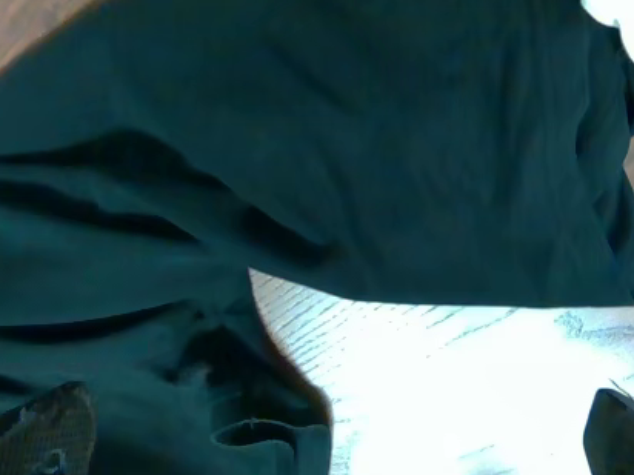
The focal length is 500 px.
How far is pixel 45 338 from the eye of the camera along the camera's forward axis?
1.043 feet

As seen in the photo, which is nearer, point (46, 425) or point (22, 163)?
point (46, 425)

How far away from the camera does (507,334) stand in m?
0.268

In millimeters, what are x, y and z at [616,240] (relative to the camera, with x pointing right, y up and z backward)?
(147, -1, -237)

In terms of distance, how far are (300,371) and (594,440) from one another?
0.220m

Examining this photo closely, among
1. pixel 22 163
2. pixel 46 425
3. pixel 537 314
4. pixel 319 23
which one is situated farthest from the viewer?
pixel 22 163

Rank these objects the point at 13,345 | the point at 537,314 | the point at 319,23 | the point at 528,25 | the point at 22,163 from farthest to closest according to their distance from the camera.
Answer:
the point at 13,345, the point at 22,163, the point at 537,314, the point at 319,23, the point at 528,25

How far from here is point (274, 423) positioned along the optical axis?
298 mm

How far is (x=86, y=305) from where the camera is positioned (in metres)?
0.304

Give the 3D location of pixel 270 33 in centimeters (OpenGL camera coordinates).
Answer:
(-2.2, 9.9, -24.4)

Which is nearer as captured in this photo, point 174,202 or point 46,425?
point 46,425

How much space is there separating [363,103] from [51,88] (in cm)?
16.7

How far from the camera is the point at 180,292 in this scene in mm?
293

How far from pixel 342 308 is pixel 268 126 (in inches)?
4.20

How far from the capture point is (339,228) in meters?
0.263

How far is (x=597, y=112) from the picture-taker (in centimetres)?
22.0

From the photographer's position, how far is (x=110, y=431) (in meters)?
0.328

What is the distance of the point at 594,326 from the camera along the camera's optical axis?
258mm

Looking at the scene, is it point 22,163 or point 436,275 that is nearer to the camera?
point 436,275

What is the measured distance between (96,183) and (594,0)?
0.251 metres

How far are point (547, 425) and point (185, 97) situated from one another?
0.270 meters

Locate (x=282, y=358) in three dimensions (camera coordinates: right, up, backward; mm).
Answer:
(-20, -72, -297)

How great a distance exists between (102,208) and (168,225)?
4.0cm
